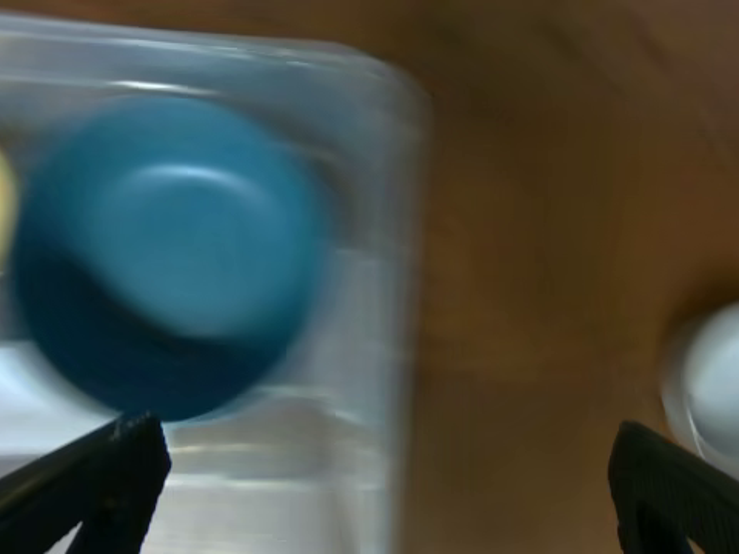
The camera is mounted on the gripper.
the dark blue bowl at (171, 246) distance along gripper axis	225 mm
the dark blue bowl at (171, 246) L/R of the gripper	Left
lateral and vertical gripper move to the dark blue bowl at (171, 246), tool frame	135 mm to the left and 45 mm down
